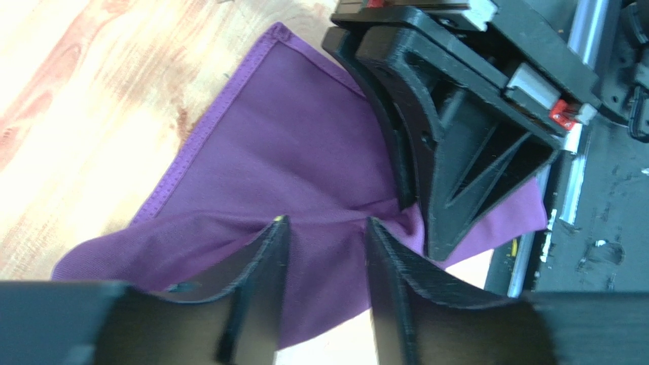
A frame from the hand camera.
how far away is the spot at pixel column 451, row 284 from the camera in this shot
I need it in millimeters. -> Relative to the camera, the spot at pixel column 451, row 284 sits at a depth of 78 millimeters.
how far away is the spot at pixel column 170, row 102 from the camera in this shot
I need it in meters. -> In camera coordinates, the spot at pixel column 170, row 102 has a depth of 0.170 meters.
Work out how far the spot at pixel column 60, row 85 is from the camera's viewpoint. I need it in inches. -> The distance between the lens and the spot at pixel column 60, row 85 is 6.1 inches.
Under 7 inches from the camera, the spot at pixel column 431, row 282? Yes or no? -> yes
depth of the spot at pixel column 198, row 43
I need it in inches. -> The depth of the spot at pixel column 198, row 43 is 7.0 inches.
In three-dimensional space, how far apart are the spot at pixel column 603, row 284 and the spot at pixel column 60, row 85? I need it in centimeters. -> The real-world distance between the spot at pixel column 603, row 284 and the spot at pixel column 60, row 85 is approximately 35.8 centimeters.
